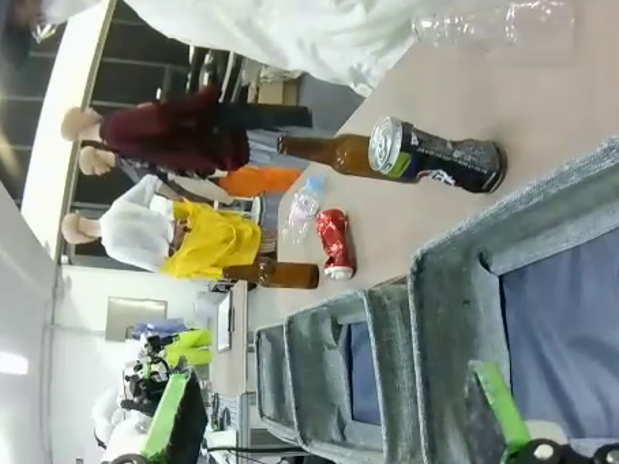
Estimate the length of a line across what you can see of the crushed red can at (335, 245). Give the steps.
True size ≈ 12.5 cm
Endpoints: (329, 209), (342, 278)
Size in the image = √((342 - 329)² + (278 - 209)²) = 70 px
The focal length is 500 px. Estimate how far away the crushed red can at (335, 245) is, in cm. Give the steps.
Depth = focal length × true size / size in the image = 500 × 12.5 / 70 = 89.3 cm
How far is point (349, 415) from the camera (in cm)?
77.0
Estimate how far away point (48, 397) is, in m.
4.91
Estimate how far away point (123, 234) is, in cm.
252.9
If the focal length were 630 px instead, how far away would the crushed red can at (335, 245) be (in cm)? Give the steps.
Depth = focal length × true size / size in the image = 630 × 12.5 / 70 = 112.5 cm
